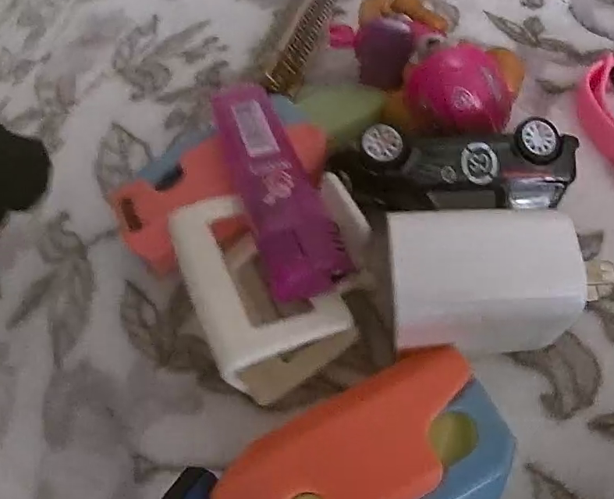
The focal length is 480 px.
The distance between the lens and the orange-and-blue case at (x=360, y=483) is 9.4 cm.
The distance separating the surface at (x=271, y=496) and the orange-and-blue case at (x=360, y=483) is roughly 2.1 cm.
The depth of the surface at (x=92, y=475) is 12.6 cm.
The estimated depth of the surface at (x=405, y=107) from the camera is 15.1 cm.
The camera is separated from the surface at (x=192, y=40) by 22.8 cm.
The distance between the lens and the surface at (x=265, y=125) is 13.8 cm.
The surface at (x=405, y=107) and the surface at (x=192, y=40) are 13.5 cm apart.
